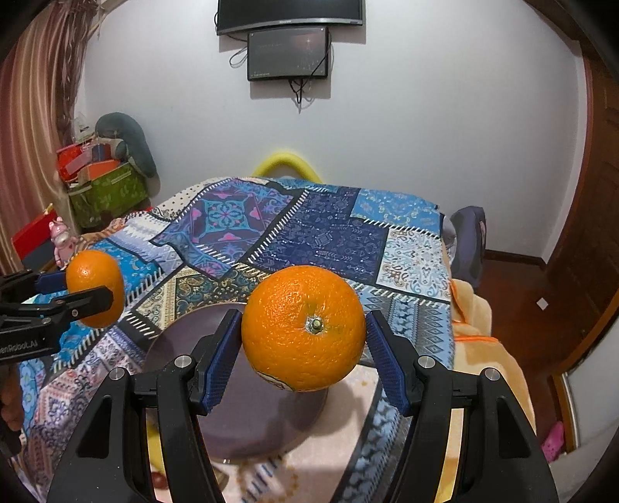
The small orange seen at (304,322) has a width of 0.057 meters.
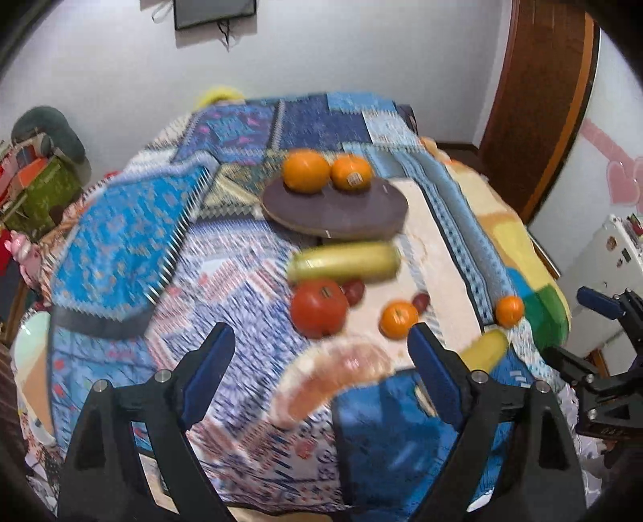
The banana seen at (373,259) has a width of 0.038 meters.
